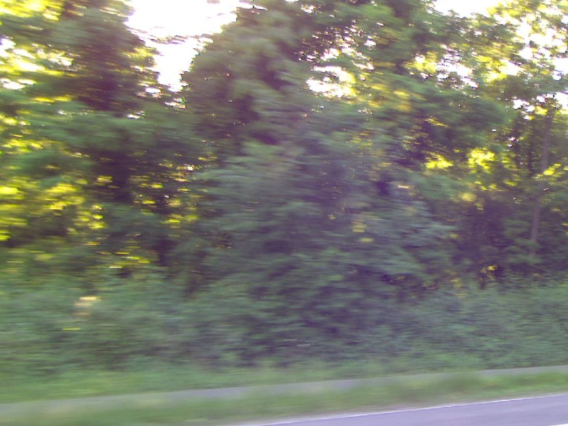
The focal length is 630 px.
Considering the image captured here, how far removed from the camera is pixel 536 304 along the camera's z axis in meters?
16.5

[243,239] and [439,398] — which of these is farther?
[243,239]

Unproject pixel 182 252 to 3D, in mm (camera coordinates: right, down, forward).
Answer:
(-2380, 936, 15626)

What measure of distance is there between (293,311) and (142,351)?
9.91 ft

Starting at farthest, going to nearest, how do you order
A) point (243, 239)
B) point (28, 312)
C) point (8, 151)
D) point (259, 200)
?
point (8, 151)
point (243, 239)
point (259, 200)
point (28, 312)

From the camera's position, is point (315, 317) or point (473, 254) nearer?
point (315, 317)

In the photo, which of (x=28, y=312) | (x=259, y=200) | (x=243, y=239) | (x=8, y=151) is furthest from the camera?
(x=8, y=151)

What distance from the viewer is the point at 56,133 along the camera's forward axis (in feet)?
46.8

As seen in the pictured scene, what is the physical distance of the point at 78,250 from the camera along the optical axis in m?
14.8

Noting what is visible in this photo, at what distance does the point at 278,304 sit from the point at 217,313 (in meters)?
1.26

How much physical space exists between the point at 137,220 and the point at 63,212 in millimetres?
17979

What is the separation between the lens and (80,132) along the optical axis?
1449cm

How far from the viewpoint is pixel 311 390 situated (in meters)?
8.80

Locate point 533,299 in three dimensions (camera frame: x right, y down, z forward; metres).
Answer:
(7.35, 2.40, 17.72)

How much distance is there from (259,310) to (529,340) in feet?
22.5

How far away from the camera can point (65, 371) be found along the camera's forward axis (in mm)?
11409

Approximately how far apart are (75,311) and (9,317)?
42.7 inches

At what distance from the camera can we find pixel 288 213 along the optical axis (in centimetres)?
1300

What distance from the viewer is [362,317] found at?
14.2 metres

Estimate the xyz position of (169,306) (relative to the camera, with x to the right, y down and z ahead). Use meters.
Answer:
(-2.27, 1.84, 13.17)

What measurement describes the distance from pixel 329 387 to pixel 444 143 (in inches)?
415

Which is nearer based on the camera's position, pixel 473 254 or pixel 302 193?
pixel 302 193

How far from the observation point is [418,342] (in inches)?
549
